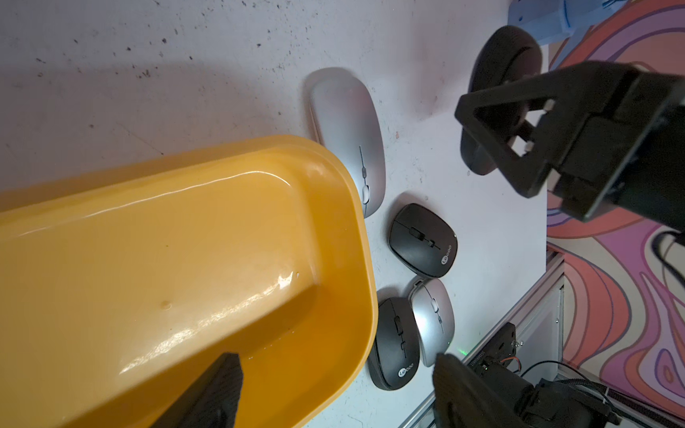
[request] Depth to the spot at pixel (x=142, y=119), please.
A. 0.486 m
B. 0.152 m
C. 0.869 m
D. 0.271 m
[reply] B.
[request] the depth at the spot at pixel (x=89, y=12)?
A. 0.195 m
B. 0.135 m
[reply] B.
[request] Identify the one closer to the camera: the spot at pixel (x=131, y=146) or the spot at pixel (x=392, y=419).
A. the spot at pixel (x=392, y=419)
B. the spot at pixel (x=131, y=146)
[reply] B.
